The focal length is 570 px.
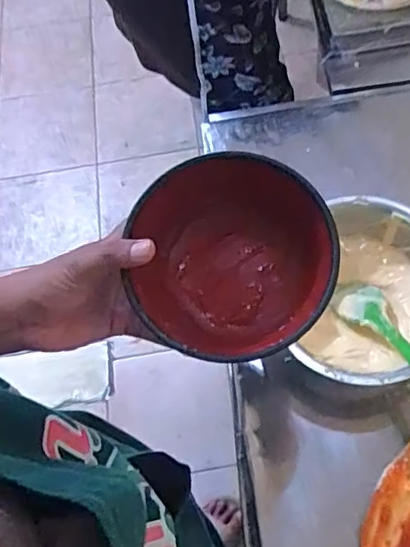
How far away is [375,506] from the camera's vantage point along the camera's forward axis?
513mm

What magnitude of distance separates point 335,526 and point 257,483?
104mm

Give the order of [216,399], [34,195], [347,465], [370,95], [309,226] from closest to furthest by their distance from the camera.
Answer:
[309,226], [347,465], [370,95], [216,399], [34,195]

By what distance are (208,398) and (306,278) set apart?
3.393ft

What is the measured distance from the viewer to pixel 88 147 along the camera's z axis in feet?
5.829

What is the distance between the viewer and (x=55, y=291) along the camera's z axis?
392mm

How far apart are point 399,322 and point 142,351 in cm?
99.4

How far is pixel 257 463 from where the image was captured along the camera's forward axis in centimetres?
56.5

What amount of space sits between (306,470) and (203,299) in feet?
0.837

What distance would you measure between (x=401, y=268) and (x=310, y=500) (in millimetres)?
264

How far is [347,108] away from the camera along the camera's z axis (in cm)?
72.9

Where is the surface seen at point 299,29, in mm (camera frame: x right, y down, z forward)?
(323, -799, 1861)

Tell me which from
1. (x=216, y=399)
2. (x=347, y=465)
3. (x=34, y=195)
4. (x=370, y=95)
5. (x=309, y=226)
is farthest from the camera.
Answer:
(x=34, y=195)

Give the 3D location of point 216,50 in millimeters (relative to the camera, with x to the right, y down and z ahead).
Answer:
(25, -338, 880)

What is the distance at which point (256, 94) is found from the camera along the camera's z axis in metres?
0.983

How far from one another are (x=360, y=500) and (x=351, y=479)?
0.075 feet

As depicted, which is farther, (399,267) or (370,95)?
(370,95)

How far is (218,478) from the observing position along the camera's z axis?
1340 mm

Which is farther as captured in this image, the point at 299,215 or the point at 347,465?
the point at 347,465

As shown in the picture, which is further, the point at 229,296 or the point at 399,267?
the point at 399,267

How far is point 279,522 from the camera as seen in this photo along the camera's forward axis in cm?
58.0

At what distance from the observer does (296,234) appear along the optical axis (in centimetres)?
43.6

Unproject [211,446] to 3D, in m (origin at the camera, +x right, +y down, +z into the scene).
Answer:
(0.026, 0.419, 1.370)
